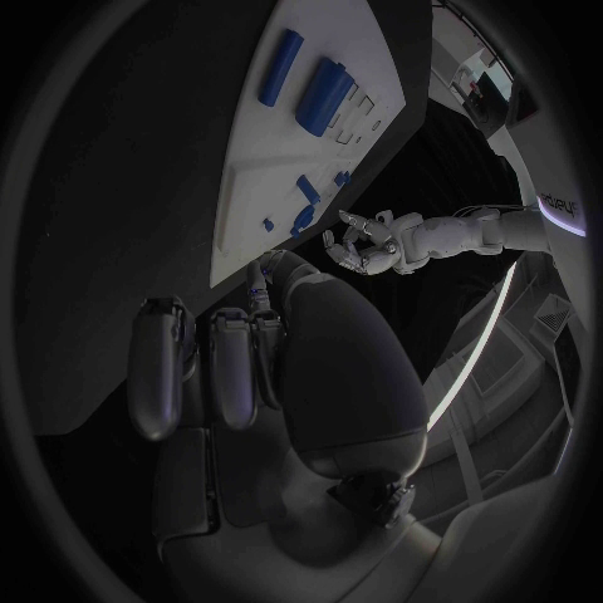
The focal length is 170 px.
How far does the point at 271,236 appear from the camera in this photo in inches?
12.78

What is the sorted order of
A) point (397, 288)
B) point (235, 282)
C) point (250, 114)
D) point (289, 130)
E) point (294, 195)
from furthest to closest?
point (397, 288)
point (235, 282)
point (294, 195)
point (289, 130)
point (250, 114)

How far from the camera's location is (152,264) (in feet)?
0.445

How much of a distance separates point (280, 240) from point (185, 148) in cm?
31.4

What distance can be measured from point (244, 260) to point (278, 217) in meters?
0.099

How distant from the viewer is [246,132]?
11.0 cm

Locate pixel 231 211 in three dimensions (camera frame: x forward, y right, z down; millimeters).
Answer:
(159, -69, -75)

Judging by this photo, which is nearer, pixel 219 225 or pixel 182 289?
pixel 219 225

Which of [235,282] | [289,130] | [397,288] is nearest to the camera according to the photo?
[289,130]

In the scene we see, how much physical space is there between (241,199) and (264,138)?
5.4cm

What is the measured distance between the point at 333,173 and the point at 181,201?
0.967 ft

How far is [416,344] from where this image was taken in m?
0.929

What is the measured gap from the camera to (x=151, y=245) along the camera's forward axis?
0.120 m

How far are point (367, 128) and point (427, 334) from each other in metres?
1.089

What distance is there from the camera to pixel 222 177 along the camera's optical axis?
133mm

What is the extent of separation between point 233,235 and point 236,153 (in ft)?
0.288

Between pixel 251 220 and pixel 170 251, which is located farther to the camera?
pixel 251 220

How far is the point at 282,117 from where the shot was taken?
0.122 meters

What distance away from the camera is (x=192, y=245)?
17.3 centimetres

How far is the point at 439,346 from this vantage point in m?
0.938

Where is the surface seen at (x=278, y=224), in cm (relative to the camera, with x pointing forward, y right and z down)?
(29.4, -3.5, -11.2)

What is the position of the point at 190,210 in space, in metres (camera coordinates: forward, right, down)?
(0.133, -0.102, -0.069)

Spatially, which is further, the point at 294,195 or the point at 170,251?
the point at 294,195
